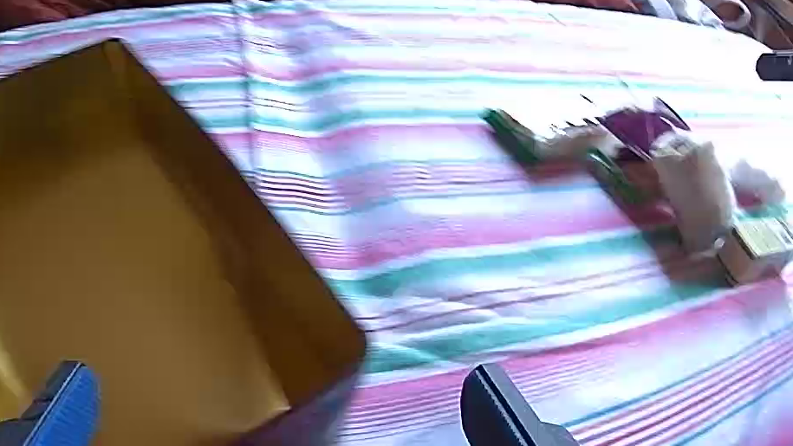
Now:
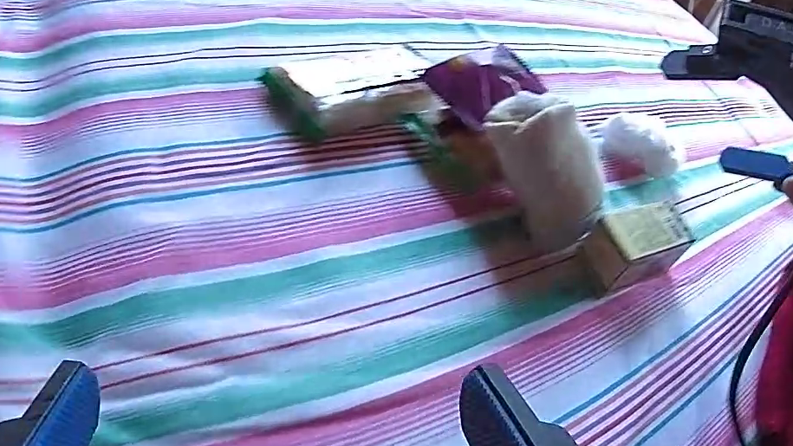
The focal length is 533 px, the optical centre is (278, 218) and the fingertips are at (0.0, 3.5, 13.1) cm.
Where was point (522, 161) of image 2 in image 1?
[678, 183]
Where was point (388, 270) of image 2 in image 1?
[592, 256]
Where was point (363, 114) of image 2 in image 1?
[565, 147]
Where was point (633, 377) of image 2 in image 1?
[758, 346]
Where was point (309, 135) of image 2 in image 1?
[527, 160]
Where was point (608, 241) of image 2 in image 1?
[739, 243]
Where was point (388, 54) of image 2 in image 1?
[570, 101]
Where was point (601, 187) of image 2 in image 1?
[732, 207]
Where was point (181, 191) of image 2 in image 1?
[446, 192]
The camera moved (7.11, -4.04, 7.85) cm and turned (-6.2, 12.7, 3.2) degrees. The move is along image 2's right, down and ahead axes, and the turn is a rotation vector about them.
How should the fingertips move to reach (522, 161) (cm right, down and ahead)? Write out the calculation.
Match in image 1: (678, 183)
Lens distortion: too large to triangulate
Estimated depth: about 22.8 cm
Right of the camera: about 11.3 cm
Down from the camera: about -2.6 cm
Offset = (right, down, depth) - fingertips = (11.3, -2.6, 22.8) - (0.0, 3.5, 13.1) = (11.3, -6.1, 9.7) cm
If I closed now, would that point be between the fingertips? no
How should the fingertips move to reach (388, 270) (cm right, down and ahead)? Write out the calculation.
Match in image 1: (592, 256)
Lens distortion: large, but it mostly cancels out here
With the camera's turn undone = (592, 256) rotated by (6.2, -12.7, -3.2) degrees = (449, 184)
Parallax in y = 184 - 270 = -86 px
Pixels from centre = 184 - 218 = -34 px
Depth = (focal length * move down - pixels from centre * move ahead) / parallax = (533 * (-4.04) - (-34) * 7.85) / (-86) = (-2153.32 - (-266.9)) / (-86) = -1886.42 / (-86) = 21.9 cm
Right of the camera = (x - centre x) * depth / focal length = (388 - 278) * 21.9 / 533 = 4.5 cm
Down from the camera = (y - centre y) * depth / focal length = (270 - 218) * 21.9 / 533 = 2.1 cm
Offset = (right, down, depth) - fingertips = (4.5, 2.1, 21.9) - (0.0, 3.5, 13.1) = (4.5, -1.4, 8.8) cm
If I closed now, would that point be between the fingertips? no
